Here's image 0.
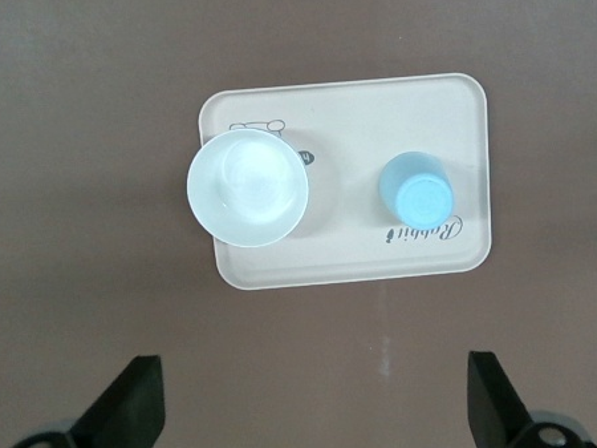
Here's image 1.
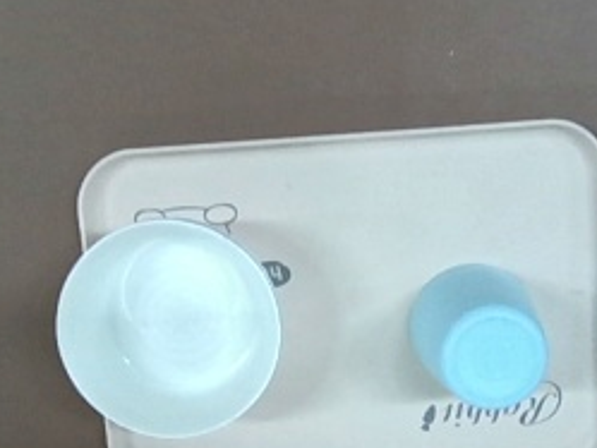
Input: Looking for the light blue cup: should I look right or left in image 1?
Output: right
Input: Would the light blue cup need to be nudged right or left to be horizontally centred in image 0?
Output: left
